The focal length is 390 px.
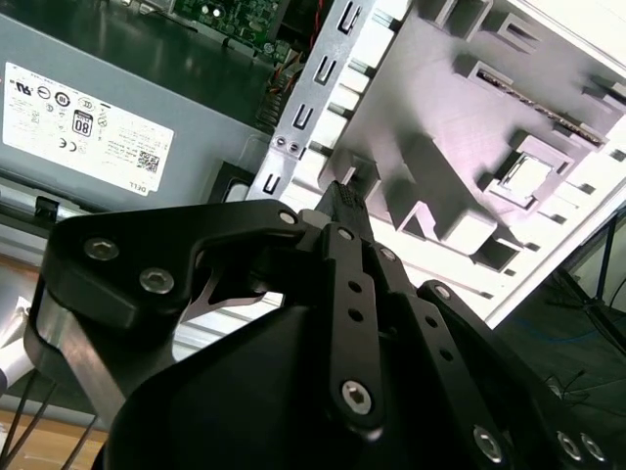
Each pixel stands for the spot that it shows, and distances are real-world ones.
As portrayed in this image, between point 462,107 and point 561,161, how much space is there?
111mm

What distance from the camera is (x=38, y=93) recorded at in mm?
181

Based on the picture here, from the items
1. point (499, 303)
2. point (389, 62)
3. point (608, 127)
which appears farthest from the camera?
point (499, 303)

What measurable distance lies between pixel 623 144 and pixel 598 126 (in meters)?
0.043

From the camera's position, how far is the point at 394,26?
0.308 meters

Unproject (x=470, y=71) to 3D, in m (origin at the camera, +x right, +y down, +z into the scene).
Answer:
(0.124, -0.125, 0.299)

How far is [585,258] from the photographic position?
1.321 meters

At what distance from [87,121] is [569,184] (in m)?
0.422

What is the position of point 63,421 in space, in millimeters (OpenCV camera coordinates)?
(-565, 428, 867)

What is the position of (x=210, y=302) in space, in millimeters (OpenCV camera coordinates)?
(-29, 20, 112)

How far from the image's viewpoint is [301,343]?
0.266 feet

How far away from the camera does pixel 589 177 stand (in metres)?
0.384

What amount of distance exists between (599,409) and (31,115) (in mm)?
2723

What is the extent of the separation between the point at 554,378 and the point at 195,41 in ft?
7.369

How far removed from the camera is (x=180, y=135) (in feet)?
0.633

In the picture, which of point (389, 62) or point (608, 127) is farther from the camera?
point (608, 127)

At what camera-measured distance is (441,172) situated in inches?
11.54

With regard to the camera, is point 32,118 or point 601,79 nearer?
point 32,118

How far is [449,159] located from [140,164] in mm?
275

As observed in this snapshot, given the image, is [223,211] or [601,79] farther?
[601,79]

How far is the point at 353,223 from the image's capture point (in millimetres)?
140

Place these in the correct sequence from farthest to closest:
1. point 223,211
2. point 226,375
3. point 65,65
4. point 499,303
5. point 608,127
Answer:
point 499,303 > point 608,127 > point 65,65 > point 223,211 > point 226,375

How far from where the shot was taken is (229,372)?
0.067m
